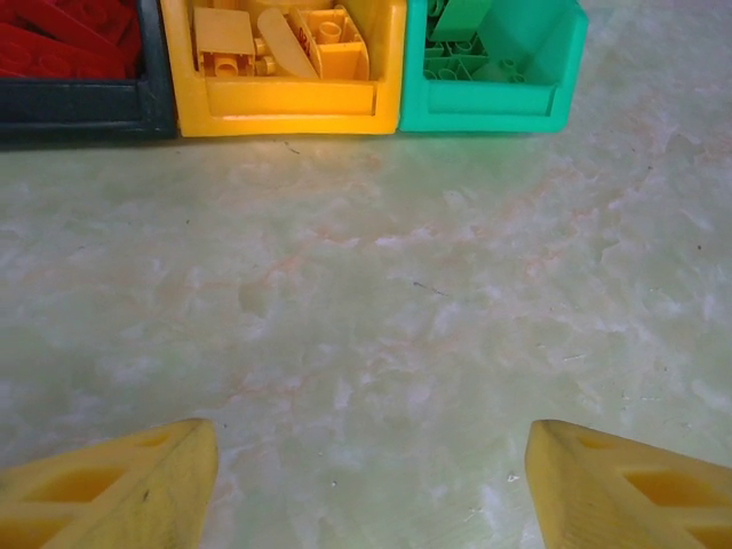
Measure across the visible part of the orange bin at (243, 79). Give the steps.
Real size ≈ 11.9 cm
Edges: (172, 68), (402, 68)
Size in pixels = 402 − 172 = 230 px
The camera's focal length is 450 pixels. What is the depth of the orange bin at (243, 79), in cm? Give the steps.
Distance = focal length × real size ÷ size in pixels = 450 × 11.9 ÷ 230 = 23.3 cm
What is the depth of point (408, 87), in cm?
25.4
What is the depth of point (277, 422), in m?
0.20
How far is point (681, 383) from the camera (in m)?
0.26
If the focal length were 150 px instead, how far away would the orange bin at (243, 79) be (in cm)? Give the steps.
Distance = focal length × real size ÷ size in pixels = 150 × 11.9 ÷ 230 = 7.8 cm
